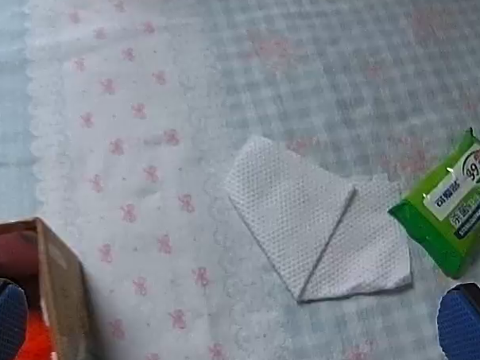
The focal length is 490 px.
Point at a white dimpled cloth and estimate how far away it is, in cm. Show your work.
Position in the image: (324, 230)
Endpoints: (307, 161), (329, 297)
Size in the image = sqrt((329 - 307)**2 + (297 - 161)**2) = 138 px
Actual size ~ 11.3 cm
Depth = focal length * actual size / size in the image = 490 * 11.3 / 138 = 40.1 cm
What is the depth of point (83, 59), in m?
0.452
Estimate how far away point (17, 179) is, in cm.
40.2
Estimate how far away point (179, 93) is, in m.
0.438
